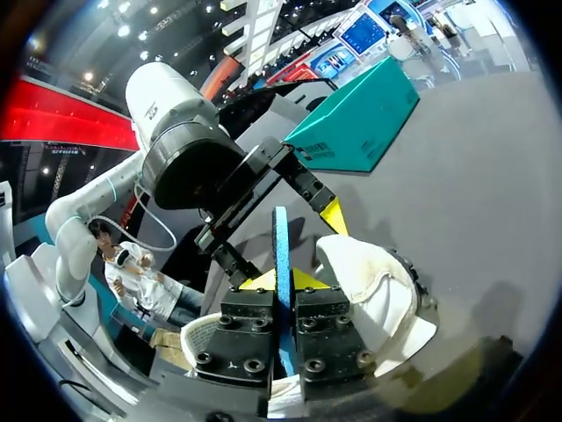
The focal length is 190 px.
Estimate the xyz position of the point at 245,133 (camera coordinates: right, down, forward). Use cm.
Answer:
(-55.0, -96.6, 242.4)

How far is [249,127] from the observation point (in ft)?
7.959

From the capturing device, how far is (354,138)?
0.317 m

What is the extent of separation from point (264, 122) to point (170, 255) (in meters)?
2.360

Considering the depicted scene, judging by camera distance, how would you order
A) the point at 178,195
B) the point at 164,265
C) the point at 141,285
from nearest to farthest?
the point at 178,195 < the point at 141,285 < the point at 164,265

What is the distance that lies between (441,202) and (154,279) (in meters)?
1.599

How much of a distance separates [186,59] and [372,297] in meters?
6.877

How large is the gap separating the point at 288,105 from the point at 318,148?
0.386 m

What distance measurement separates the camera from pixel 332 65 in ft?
18.181

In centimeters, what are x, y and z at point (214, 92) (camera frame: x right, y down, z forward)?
(-242.3, -378.6, 528.6)

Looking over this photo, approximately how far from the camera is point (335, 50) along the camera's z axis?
5.228 metres

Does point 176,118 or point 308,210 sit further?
point 308,210

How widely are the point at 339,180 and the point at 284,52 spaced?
7935 mm

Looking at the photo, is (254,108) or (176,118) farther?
(254,108)

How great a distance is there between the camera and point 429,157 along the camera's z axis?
0.221m

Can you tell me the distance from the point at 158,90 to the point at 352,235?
335 mm

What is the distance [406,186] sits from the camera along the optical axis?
0.767 feet

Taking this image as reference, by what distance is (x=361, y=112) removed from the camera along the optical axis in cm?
31.0

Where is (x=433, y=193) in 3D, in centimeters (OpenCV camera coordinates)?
(18.9, -1.1, 18.2)

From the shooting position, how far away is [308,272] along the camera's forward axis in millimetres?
282

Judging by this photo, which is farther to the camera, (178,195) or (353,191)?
(353,191)

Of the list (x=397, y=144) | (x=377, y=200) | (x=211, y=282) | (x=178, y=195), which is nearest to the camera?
(x=178, y=195)

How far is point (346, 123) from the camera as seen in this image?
0.307m
